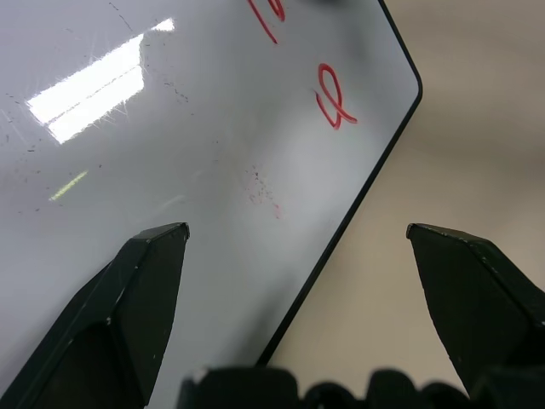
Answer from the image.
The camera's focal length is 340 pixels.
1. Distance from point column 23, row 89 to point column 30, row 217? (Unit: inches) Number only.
1.5
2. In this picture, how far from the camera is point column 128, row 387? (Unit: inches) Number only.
2.6
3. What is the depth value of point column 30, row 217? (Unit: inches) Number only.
3.8
